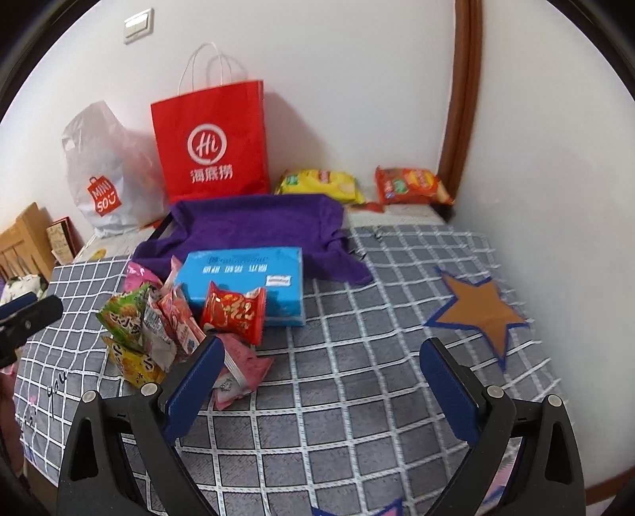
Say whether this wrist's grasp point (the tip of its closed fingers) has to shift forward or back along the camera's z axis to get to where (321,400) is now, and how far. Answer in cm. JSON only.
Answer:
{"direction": "forward", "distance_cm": 8.2}

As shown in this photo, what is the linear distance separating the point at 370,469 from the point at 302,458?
63 mm

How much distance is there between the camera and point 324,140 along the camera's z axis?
530 mm

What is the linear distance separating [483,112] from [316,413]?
2.211 ft

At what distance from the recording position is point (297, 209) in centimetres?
47.9

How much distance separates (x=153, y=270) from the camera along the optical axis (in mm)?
308

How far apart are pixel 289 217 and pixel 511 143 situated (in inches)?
19.83

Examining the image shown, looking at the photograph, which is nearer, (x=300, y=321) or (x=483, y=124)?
(x=300, y=321)

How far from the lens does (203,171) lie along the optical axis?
433 millimetres

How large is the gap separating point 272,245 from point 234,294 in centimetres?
17.8

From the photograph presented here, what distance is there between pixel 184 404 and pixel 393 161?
0.657 m

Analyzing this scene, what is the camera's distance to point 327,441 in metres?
0.184

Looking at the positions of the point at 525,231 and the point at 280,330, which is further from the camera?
the point at 525,231

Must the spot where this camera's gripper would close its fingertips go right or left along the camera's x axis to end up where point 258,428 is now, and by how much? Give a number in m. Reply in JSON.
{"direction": "left", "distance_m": 0.059}

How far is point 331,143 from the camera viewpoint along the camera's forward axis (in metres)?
0.537

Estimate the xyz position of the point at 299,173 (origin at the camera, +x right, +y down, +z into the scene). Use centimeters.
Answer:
(-5.3, -22.0, 52.6)

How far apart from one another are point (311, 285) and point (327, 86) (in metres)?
0.448

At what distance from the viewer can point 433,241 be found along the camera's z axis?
0.425 m

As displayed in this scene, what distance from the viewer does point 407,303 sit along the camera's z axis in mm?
310

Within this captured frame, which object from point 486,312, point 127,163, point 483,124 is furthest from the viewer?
point 483,124

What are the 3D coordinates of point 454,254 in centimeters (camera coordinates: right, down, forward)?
(23.9, -2.9, 39.9)

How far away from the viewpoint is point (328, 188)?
50.4cm

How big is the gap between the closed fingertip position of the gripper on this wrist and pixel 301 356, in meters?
0.140

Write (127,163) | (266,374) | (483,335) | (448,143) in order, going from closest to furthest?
1. (266,374)
2. (483,335)
3. (127,163)
4. (448,143)

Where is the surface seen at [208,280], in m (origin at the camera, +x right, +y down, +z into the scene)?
(-0.128, 0.011, 0.255)

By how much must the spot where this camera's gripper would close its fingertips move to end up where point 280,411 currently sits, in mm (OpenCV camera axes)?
(-40, 94, 69)

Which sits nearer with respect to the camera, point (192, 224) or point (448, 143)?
point (192, 224)
